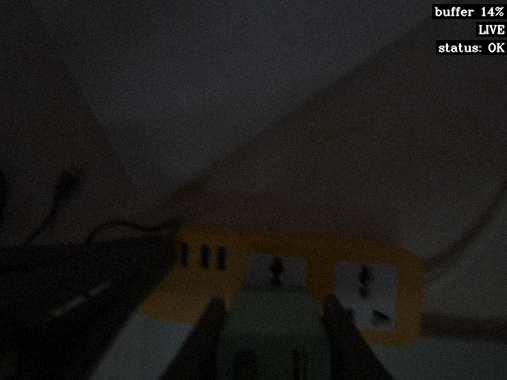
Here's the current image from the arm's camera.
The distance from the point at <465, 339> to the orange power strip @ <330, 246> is 10.5 cm.
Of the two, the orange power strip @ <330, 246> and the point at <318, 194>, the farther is the point at <318, 194>.
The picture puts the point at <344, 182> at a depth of 15.1 cm.
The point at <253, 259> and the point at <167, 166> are 8.2 cm apart.
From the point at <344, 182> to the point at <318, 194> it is 2.0 cm.
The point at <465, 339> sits 12.9 cm from the camera.
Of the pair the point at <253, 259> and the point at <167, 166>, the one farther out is the point at <167, 166>.
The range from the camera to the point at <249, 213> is 15.9 cm.
